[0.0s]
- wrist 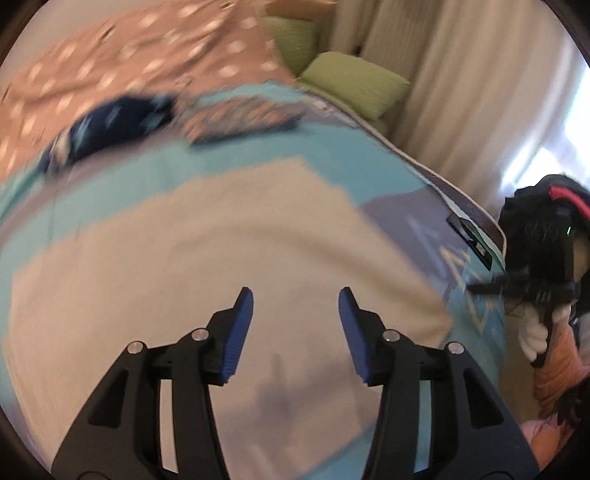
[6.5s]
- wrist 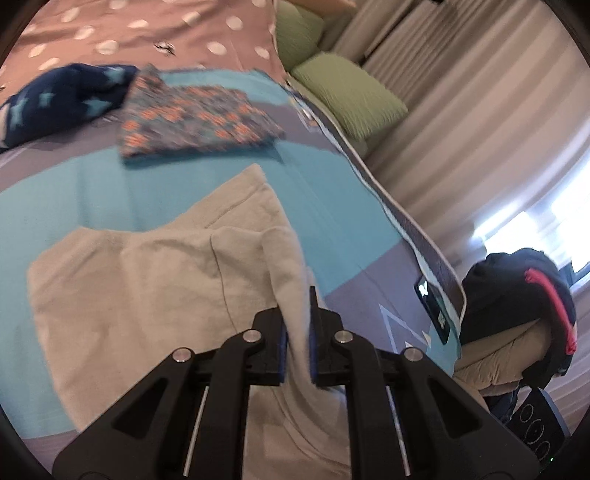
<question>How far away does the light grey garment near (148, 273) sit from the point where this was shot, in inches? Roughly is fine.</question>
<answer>approx. 5 inches</answer>
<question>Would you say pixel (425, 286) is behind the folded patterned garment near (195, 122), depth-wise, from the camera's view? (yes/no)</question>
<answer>yes</answer>
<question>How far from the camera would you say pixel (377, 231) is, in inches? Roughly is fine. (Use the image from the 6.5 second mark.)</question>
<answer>approx. 16 inches</answer>
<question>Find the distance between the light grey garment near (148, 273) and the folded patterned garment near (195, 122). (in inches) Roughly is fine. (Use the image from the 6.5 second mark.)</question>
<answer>approx. 8 inches</answer>
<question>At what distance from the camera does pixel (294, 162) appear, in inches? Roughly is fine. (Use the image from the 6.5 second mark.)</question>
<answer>approx. 14 inches</answer>
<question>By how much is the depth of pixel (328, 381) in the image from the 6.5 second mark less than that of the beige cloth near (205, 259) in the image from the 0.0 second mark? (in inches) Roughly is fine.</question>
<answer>5 inches</answer>
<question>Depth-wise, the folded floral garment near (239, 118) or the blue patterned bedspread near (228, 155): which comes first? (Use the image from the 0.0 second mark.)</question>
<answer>the blue patterned bedspread</answer>
